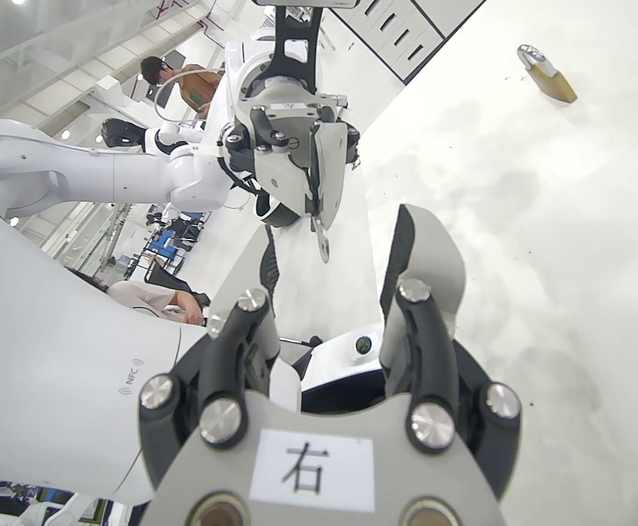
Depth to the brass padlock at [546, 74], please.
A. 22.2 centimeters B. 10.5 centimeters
A. 22.2 centimeters
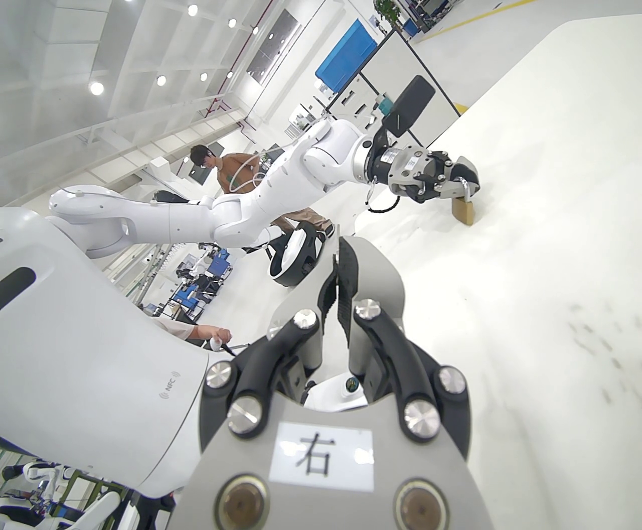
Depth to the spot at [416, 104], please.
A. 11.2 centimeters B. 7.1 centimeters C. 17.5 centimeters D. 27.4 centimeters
D. 27.4 centimeters
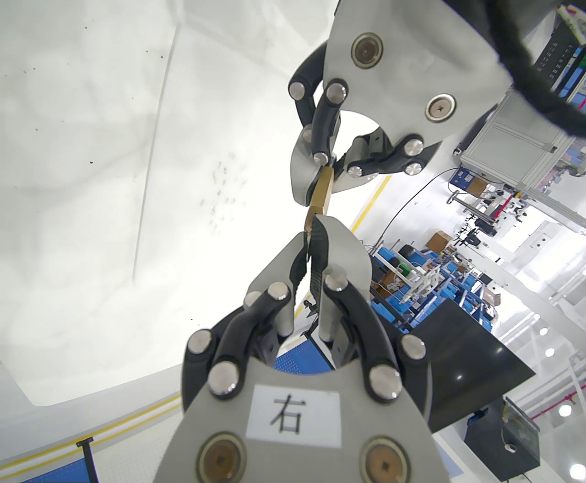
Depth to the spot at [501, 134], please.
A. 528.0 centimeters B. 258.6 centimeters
B. 258.6 centimeters
